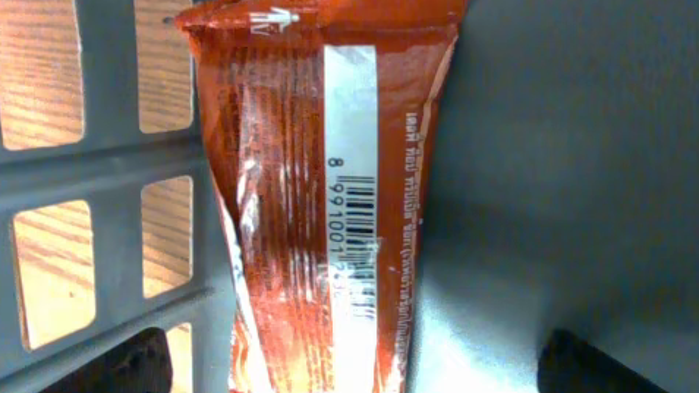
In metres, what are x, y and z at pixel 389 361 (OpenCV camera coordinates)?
(0.009, 0.035, 0.103)

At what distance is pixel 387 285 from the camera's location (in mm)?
97

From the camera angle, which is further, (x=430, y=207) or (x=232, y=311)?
(x=232, y=311)

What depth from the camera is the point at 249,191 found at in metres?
0.10

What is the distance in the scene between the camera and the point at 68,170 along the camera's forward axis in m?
0.08

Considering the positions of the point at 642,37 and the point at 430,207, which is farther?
the point at 430,207

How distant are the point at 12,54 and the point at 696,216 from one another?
249mm

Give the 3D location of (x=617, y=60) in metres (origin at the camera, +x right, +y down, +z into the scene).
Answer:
(0.044, -0.022, 0.077)

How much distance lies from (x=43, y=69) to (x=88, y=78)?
14.8 centimetres

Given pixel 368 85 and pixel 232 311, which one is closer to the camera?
pixel 368 85

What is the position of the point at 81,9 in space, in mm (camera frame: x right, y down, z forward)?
(-44, -30, 77)

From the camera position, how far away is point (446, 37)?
0.270ft

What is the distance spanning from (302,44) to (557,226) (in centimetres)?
5.7

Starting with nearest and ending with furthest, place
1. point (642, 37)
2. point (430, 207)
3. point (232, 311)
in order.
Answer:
point (642, 37) → point (430, 207) → point (232, 311)

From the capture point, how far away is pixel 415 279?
3.87 inches

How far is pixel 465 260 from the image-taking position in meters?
0.10

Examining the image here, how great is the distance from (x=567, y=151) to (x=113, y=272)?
90 mm

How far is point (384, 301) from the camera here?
9.8cm

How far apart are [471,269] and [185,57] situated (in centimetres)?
7.2

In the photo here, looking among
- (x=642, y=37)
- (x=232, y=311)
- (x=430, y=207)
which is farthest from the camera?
(x=232, y=311)

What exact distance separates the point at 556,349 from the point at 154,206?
8.5cm

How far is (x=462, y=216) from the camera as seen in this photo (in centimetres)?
9.6

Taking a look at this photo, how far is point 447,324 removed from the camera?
0.10 m
